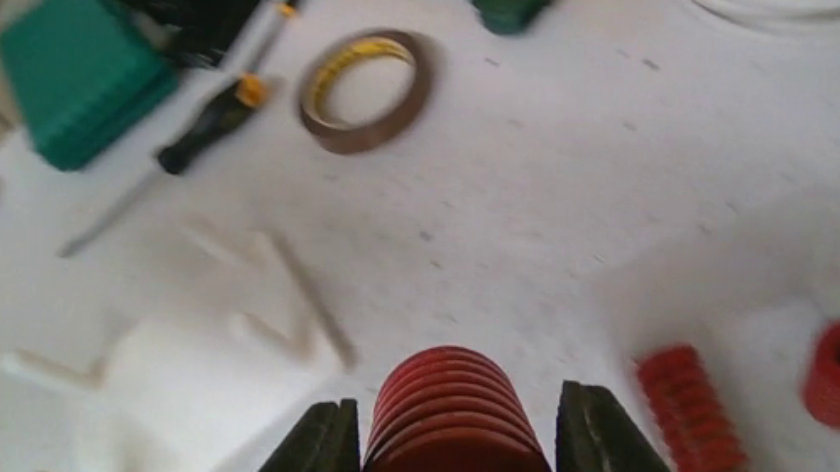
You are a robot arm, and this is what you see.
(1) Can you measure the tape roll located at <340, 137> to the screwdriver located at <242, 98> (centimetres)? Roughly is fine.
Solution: 10 centimeters.
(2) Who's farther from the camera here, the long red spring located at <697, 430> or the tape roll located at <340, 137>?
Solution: The tape roll.
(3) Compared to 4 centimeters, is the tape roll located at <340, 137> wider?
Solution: Yes.
